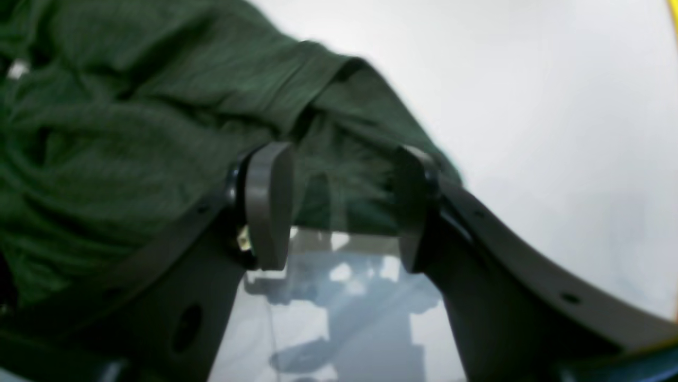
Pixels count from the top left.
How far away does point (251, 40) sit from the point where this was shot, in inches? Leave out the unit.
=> 8.4
